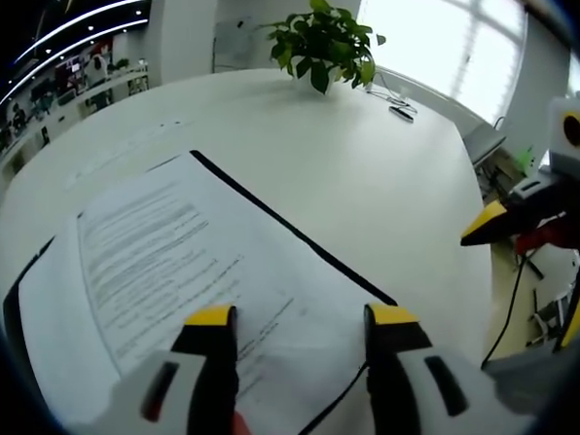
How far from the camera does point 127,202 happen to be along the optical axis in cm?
17.8

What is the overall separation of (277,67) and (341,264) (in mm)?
2813

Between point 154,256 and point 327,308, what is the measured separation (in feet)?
0.474

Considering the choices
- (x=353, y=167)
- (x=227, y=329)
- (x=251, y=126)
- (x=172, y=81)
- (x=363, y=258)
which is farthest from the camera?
(x=172, y=81)

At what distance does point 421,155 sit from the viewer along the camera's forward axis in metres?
0.386

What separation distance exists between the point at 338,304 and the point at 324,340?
2.9 cm

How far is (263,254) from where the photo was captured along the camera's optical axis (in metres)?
0.161

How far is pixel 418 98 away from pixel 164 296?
230.4 centimetres

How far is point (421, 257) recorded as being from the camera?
0.618ft

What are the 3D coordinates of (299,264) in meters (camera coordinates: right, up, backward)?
(0.007, -0.036, -0.157)

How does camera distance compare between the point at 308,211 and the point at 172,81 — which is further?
the point at 172,81

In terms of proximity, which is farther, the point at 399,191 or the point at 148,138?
the point at 148,138

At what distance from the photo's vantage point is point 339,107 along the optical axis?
522mm

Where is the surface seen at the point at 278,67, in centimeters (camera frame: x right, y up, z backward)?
(-17.2, 194.0, -214.9)

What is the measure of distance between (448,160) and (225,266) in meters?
0.576

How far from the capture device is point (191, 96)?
0.485 meters

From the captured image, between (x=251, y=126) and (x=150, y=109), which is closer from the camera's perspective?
(x=251, y=126)

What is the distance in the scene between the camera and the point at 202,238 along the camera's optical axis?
0.540 ft

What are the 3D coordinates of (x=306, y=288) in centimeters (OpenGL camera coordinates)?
(1.1, -5.2, -14.3)

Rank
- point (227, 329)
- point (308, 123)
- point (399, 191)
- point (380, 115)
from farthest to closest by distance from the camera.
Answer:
1. point (380, 115)
2. point (308, 123)
3. point (399, 191)
4. point (227, 329)

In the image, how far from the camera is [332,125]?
402mm

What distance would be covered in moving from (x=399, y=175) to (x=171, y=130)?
1.368 ft

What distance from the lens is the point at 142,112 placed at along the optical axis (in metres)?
0.399
